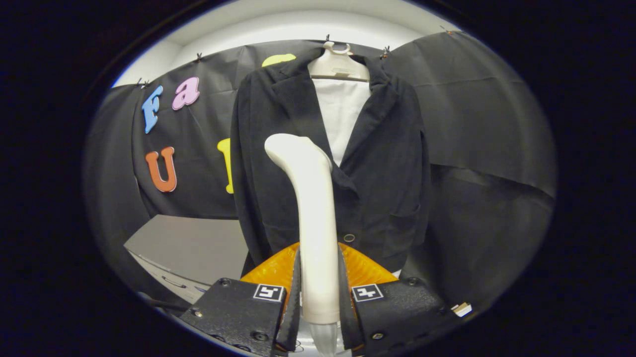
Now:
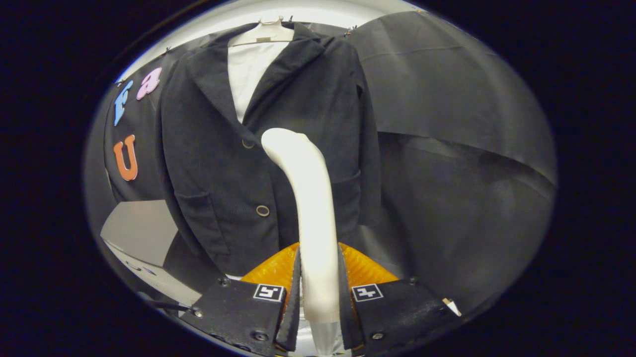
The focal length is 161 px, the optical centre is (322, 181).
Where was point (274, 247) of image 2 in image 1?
hidden
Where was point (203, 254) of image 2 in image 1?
hidden
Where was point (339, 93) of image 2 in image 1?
[410, 141]
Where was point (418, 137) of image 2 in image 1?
[456, 168]
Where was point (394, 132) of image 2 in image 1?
[436, 163]
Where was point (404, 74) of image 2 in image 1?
[444, 108]
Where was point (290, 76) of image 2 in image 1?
[378, 126]
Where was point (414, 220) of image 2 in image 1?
[447, 239]
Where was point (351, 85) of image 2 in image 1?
[417, 131]
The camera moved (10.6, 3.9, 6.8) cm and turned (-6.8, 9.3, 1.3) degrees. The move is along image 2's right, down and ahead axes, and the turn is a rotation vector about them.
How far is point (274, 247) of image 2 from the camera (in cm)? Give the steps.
Same point in image 1: hidden, so can't triangulate
Estimated depth: about 27.6 cm
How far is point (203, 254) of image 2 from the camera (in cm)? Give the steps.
Same point in image 1: hidden, so can't triangulate
Estimated depth: about 27.9 cm
